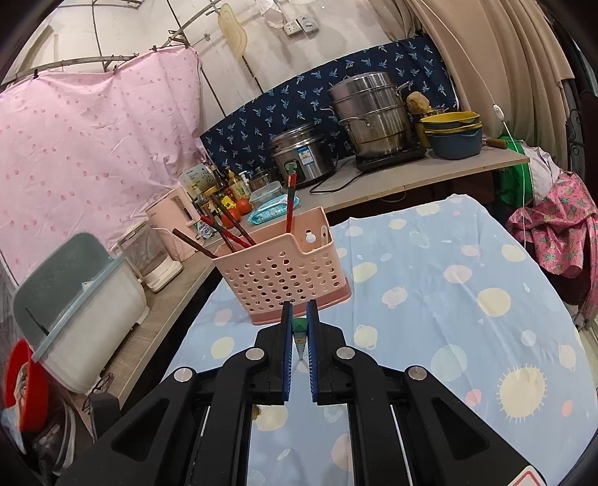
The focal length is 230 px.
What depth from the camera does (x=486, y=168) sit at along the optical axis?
1.632ft

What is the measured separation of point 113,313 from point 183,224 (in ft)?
1.423

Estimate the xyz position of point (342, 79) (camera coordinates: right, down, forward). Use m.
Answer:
(0.206, -0.845, 0.894)

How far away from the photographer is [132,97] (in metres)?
0.752

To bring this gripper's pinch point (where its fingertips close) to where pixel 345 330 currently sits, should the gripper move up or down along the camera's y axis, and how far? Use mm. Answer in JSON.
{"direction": "down", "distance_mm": 77}

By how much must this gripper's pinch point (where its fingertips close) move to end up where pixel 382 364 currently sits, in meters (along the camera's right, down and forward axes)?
(0.099, 0.100, 0.116)

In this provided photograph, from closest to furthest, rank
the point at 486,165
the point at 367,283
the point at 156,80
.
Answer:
1. the point at 367,283
2. the point at 486,165
3. the point at 156,80

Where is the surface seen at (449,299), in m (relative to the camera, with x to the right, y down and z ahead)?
(0.209, 0.068, 0.272)

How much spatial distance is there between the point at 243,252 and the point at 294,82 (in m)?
1.061

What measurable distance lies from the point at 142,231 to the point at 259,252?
24.91 inches

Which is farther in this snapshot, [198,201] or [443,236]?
[198,201]

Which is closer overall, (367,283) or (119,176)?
(367,283)

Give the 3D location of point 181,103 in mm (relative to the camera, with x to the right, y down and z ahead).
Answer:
(-684, -851, 1006)

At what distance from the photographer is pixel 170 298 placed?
1.814ft

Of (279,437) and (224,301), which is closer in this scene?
(279,437)

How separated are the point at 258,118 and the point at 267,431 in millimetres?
1306

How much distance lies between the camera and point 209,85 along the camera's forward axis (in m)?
1.098

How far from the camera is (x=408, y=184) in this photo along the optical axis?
0.602 meters

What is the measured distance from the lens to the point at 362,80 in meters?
0.616

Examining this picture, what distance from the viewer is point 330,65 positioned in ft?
2.842

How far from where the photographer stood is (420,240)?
411 mm

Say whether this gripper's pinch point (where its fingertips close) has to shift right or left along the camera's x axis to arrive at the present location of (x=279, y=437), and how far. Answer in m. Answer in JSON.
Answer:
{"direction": "left", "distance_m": 0.026}

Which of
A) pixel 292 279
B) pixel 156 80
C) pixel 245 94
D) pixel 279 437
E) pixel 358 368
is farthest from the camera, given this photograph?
pixel 245 94

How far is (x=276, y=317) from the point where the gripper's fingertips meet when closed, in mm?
274

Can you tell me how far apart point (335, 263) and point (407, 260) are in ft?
0.462

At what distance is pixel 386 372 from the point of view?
0.223 feet

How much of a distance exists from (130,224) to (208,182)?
0.601 m
